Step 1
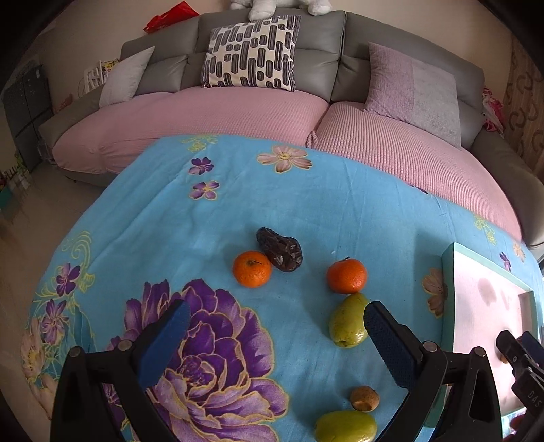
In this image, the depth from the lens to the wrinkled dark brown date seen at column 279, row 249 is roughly 19.4 cm.
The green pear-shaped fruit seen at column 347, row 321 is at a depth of 15.3 cm.
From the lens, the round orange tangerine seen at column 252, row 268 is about 18.8 cm away.
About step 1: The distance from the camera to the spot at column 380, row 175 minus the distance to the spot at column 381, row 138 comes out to -10.8 cm.
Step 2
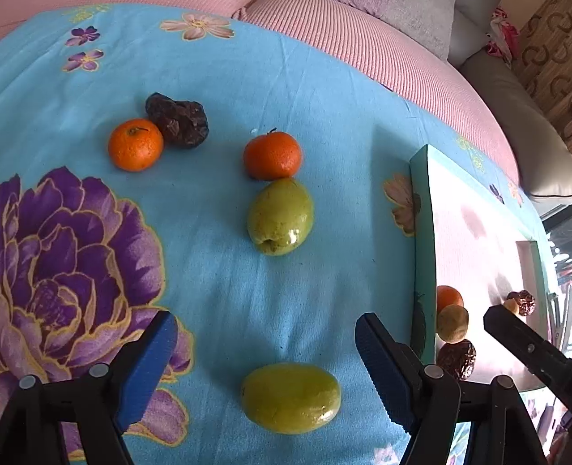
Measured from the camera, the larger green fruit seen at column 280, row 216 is 14.6 cm away.
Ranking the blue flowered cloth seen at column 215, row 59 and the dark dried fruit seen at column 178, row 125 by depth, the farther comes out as the blue flowered cloth.
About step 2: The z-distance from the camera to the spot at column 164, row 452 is 9.6 cm.
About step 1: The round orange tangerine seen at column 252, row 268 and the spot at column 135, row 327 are 13.5 cm apart.
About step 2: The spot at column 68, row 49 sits 16.7 cm from the camera.
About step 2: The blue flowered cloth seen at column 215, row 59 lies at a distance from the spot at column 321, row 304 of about 24.5 cm.
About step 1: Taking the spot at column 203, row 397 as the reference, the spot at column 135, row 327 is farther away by 2.8 cm.
